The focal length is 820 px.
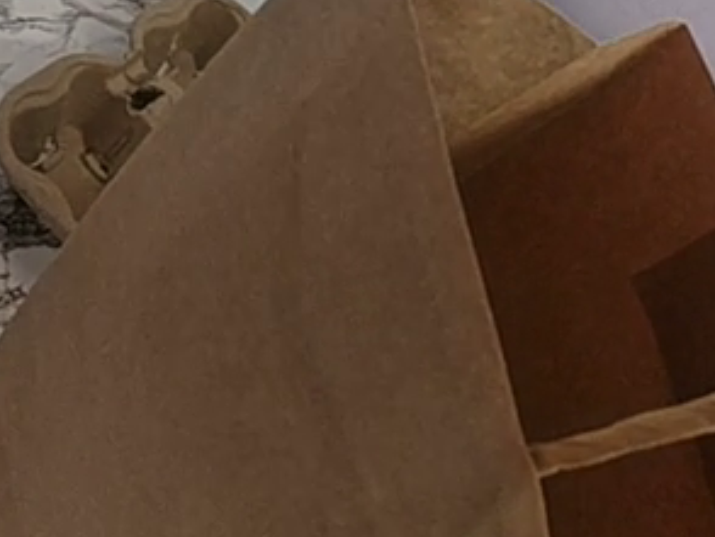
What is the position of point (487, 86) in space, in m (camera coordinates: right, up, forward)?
(0.030, 0.043, 0.187)

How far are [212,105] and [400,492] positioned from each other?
9.0 centimetres

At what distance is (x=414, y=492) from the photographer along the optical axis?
11.5 centimetres

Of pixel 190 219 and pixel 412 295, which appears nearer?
pixel 412 295

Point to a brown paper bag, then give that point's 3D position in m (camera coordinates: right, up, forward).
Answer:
(278, 431), at (-0.014, -0.028, 0.142)

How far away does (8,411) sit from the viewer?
27.0 centimetres

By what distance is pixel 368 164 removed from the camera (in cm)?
12.7

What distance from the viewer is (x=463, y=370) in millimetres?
110

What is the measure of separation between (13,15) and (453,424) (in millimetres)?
433

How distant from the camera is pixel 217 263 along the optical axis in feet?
0.53

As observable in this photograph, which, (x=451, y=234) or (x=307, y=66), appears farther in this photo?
(x=307, y=66)

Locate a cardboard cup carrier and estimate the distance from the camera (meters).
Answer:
[96,103], 0.429 meters

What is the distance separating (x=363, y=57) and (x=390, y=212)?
0.03 m

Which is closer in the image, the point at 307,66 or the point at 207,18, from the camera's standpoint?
the point at 307,66

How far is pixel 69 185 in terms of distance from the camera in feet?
1.39

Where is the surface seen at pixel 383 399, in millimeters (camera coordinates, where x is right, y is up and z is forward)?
(4, -19, 122)

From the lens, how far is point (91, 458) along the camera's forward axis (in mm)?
211

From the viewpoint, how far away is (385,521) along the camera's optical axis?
0.394 feet

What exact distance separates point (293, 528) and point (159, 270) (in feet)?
0.23
